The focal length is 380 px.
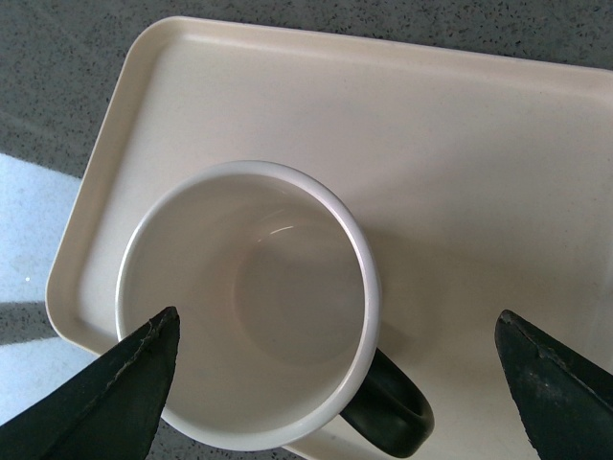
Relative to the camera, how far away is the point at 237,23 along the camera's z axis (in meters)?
0.233

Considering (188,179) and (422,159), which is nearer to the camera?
(188,179)

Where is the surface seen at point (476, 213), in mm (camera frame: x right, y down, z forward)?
(85, -11, 191)

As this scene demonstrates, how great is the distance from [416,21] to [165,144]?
16.8 centimetres

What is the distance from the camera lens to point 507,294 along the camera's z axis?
182 millimetres

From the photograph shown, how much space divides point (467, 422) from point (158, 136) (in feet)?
0.783

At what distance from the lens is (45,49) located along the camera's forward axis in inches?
11.23

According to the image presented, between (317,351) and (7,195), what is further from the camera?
(7,195)

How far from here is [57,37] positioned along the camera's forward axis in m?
0.284

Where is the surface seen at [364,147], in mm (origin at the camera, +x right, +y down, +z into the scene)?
(32, -48, 211)

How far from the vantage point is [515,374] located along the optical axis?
91mm

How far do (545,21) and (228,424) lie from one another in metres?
0.240

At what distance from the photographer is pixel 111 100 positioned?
244mm

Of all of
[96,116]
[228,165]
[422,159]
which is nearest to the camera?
[228,165]

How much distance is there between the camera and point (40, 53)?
0.939 ft

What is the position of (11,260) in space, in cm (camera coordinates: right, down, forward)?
(-20.5, 1.8, 26.3)

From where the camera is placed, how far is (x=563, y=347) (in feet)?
0.273

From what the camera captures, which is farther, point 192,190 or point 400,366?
point 400,366

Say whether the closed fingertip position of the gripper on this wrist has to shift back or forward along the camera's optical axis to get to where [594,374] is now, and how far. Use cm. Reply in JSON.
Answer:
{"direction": "back", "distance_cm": 2.6}

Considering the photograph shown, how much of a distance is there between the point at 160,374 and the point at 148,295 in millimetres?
61

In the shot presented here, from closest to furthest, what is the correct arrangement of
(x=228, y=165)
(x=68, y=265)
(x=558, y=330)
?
(x=228, y=165)
(x=558, y=330)
(x=68, y=265)

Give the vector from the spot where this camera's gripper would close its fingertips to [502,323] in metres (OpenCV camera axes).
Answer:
(0.043, 0.001, -0.002)

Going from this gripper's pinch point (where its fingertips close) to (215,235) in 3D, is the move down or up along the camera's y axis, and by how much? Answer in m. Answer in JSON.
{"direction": "up", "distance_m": 0.022}

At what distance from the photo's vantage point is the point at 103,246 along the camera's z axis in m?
0.243

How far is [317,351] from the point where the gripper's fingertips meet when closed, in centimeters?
10.6

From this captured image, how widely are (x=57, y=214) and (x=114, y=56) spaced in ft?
0.386

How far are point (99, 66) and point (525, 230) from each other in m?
0.293
